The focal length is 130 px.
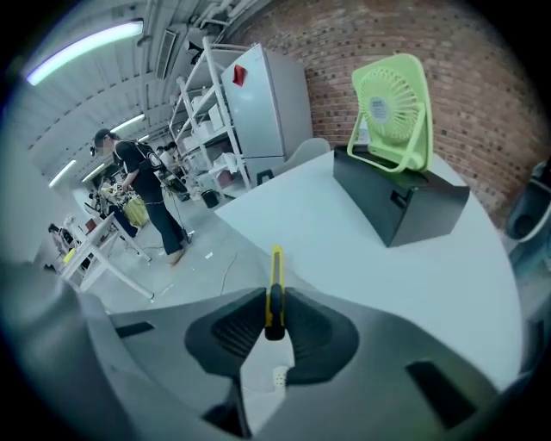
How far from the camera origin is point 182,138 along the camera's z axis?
233.6 cm

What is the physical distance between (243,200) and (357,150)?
0.935 ft

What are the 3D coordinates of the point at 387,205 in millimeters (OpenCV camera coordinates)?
(133, -21, 128)

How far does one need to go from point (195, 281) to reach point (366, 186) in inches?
53.89

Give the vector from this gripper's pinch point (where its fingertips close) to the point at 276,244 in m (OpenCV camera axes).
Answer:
(0.007, -0.022, 0.081)

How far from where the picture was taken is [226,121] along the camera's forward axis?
1.005 m

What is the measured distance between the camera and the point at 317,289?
0.126 m

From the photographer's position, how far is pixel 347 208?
0.215 metres

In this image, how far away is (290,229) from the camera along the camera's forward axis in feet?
0.670

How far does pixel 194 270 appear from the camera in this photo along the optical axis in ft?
3.718

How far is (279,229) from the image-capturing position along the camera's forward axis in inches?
8.24

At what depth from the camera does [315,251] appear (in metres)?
0.163

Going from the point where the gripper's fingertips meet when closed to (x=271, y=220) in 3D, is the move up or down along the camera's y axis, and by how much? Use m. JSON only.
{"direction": "up", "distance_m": 0.056}

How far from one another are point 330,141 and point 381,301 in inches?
57.56

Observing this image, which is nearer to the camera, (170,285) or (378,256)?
(378,256)

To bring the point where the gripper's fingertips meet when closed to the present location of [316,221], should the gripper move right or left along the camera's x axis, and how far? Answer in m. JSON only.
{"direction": "right", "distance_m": 0.072}

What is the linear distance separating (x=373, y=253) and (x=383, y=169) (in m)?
0.117

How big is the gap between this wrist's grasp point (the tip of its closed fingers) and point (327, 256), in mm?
86

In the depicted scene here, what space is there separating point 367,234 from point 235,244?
4.244 ft

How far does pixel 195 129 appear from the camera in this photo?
1509 millimetres

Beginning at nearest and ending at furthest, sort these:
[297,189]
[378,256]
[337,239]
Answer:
[378,256] < [337,239] < [297,189]

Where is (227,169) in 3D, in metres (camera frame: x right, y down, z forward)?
(-0.609, -0.671, 1.511)

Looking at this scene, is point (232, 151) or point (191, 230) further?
point (232, 151)

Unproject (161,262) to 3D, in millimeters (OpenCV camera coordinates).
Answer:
(-1467, 503, 1313)

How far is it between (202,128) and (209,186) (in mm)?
975

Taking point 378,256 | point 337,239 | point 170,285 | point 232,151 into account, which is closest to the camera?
point 378,256

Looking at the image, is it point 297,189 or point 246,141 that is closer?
point 297,189
